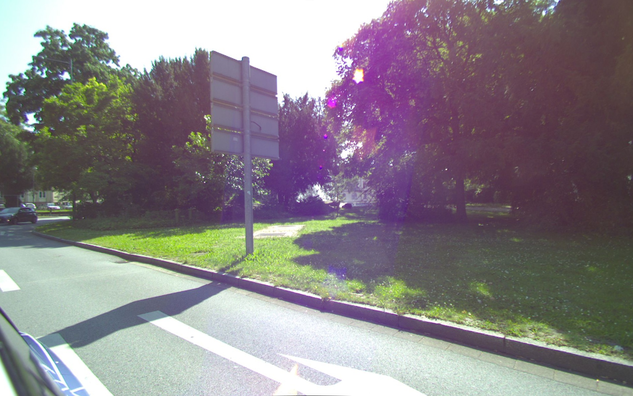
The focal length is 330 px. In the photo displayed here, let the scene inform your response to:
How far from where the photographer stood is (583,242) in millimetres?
8315

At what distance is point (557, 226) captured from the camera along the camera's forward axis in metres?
10.0

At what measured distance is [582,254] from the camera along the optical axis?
667cm

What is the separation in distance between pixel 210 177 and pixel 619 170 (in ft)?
61.8

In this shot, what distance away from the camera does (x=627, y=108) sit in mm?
9326

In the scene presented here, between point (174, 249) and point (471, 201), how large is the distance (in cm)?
3977

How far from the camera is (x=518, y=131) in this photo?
33.4ft

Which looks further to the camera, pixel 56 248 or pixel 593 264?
pixel 56 248

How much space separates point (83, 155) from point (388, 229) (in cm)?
1798

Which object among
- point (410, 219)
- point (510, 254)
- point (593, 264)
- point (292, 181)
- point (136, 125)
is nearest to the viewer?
point (593, 264)

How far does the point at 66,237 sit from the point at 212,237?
28.0 feet

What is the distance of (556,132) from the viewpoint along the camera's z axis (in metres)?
9.33

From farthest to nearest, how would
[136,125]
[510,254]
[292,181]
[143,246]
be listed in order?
[292,181] > [136,125] > [143,246] > [510,254]

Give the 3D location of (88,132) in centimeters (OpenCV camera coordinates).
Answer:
(-1371, -382, 2022)

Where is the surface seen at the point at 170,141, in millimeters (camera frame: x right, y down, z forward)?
(-9622, -3709, 22462)

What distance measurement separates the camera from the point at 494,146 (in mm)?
9093

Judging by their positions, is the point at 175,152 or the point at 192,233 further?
the point at 175,152

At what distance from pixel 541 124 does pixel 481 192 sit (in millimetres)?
24276

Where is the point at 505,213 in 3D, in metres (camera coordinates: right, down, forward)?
(12.26, 1.04, 20.84)

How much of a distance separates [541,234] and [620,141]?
2.96 m

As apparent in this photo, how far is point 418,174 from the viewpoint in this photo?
59.4 ft

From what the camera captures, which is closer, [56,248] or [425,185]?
[56,248]

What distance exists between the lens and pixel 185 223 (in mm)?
17719
